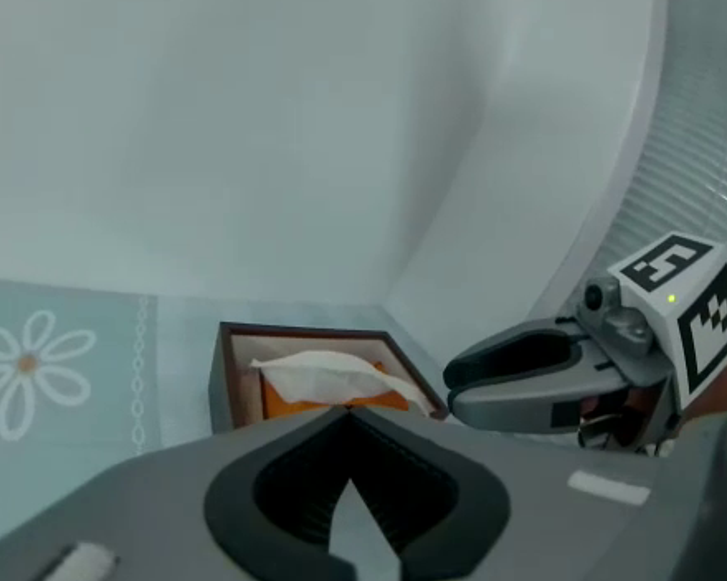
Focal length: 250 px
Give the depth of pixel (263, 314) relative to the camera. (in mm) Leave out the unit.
373
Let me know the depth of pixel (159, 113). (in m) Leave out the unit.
0.18
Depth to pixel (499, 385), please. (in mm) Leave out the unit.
129
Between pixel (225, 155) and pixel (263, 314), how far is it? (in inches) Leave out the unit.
9
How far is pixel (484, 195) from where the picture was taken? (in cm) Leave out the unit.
45
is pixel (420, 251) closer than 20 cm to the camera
No
